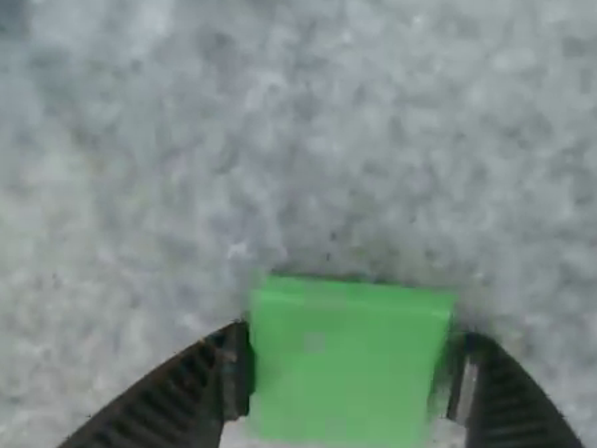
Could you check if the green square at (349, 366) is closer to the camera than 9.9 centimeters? no
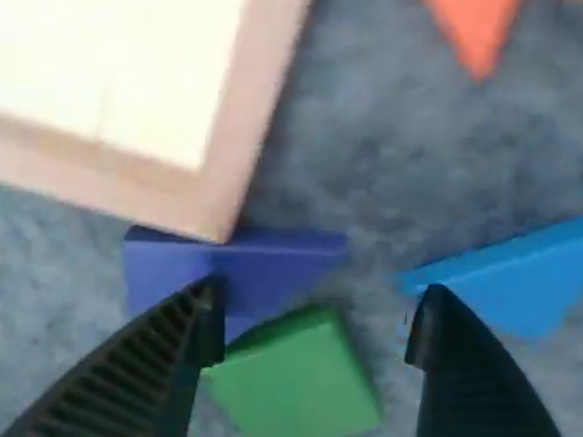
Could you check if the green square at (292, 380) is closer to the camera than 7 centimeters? no
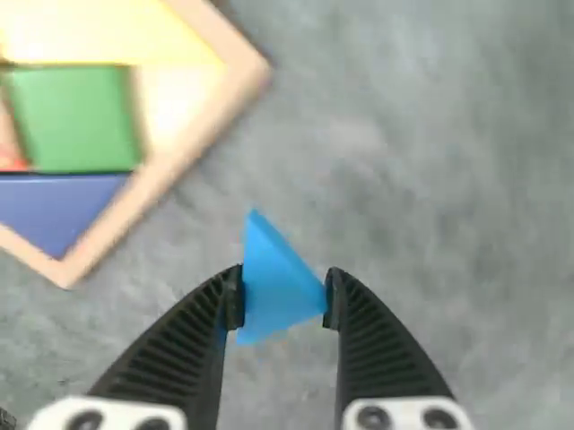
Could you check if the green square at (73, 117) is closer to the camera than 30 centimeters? yes
